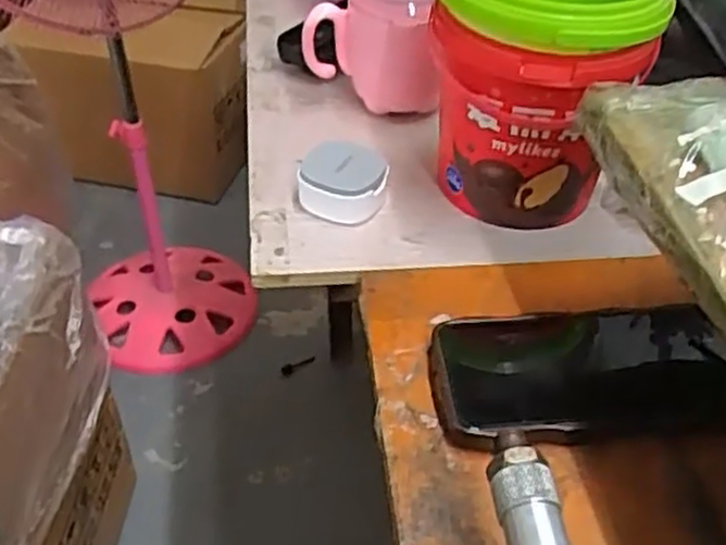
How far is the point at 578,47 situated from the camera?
1.409ft

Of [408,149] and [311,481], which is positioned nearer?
[408,149]

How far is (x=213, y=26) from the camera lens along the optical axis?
1.570m

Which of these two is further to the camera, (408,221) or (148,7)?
(148,7)

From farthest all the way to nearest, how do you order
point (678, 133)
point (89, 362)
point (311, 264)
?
point (89, 362) > point (311, 264) > point (678, 133)

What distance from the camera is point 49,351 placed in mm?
818

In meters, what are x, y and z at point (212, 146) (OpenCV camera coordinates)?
(-0.304, -0.255, 1.671)

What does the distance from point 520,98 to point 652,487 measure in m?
0.220

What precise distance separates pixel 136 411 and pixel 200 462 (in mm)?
144

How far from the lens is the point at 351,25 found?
58.6cm

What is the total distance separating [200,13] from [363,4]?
1.080 m

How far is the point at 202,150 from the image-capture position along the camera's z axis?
1.677 m

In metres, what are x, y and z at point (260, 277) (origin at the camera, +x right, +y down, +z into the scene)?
(-0.061, 0.003, 0.492)

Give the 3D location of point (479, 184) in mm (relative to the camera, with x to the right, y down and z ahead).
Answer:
(73, -55, 507)

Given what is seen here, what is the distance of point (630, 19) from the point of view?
422 mm

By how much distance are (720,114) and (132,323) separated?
1.207 m

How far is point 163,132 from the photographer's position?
1.655m

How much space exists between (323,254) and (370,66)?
18.2cm

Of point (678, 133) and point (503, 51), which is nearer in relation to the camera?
point (678, 133)

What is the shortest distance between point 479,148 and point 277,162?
15.8 cm

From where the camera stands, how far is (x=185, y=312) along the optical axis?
1.418 metres

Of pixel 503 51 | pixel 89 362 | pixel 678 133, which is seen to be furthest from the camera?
pixel 89 362

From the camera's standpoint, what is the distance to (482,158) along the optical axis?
0.497 meters
